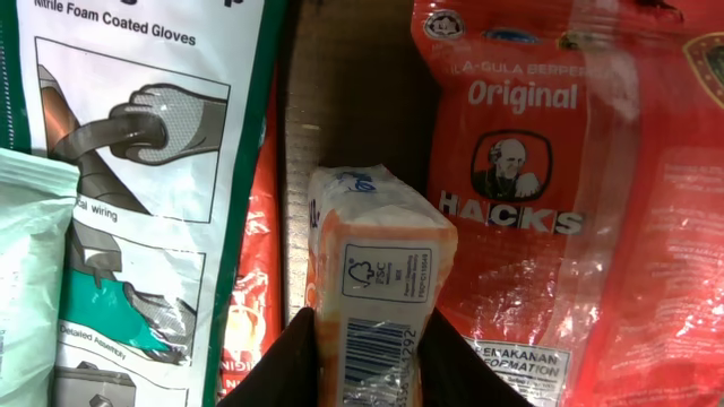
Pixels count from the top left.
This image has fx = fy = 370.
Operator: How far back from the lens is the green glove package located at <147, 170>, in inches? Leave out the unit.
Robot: 3.8
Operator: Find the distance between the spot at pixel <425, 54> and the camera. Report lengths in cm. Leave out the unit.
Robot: 9.0
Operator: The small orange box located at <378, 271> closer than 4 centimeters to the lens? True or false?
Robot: false
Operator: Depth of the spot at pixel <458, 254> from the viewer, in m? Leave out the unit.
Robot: 0.093
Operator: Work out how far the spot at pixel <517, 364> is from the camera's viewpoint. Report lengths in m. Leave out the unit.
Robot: 0.097
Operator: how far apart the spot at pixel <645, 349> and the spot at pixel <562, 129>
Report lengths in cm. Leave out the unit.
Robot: 6.6
